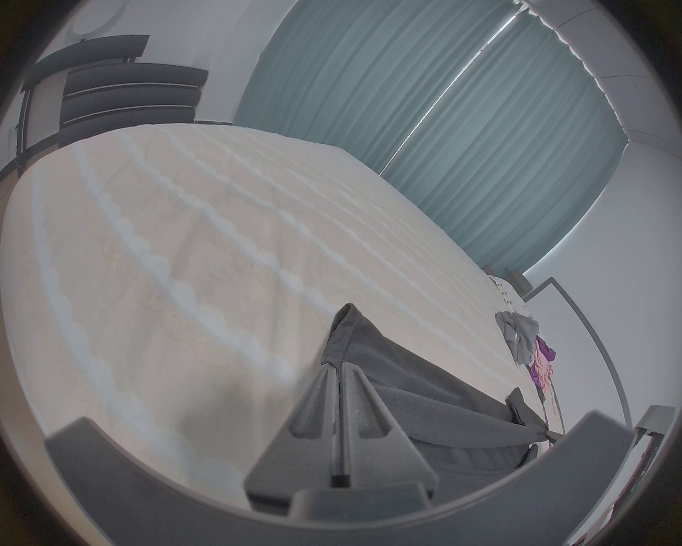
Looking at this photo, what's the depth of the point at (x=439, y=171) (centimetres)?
Looks like 127.2 cm.
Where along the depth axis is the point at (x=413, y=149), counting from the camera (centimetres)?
Roughly 125.2 cm from the viewpoint.
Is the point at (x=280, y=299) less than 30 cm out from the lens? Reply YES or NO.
YES.
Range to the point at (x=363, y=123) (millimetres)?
Close to 1269 mm.
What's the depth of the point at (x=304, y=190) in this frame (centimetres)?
Roughly 31.7 cm from the viewpoint.
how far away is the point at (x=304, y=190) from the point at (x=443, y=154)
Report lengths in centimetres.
Around 148.9 cm, point to point.
